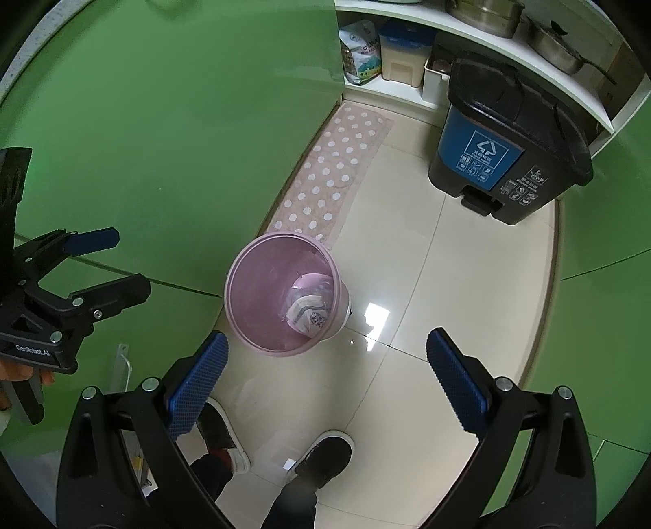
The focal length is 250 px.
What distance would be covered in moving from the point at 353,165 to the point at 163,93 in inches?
24.54

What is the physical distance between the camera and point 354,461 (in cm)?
55.8

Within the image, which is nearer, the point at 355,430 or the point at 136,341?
the point at 136,341

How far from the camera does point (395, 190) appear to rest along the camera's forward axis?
727 mm

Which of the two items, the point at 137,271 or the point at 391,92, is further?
the point at 391,92

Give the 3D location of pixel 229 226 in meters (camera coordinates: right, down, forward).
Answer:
(-0.225, -0.087, 0.553)

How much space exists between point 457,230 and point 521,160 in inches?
12.35

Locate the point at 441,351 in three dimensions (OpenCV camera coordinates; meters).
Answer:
(0.049, 0.037, 0.093)

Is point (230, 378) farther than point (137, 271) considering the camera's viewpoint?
Yes

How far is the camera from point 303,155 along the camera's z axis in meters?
0.79

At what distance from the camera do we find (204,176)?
40.3 cm

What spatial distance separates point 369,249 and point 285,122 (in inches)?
16.28

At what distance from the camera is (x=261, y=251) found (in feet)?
1.51

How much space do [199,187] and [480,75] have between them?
2.181 ft

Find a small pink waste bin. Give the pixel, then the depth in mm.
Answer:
[252, 285], 493 mm

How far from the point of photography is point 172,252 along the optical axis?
40.2cm

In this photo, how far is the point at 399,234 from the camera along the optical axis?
696 millimetres

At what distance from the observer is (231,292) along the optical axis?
434 mm
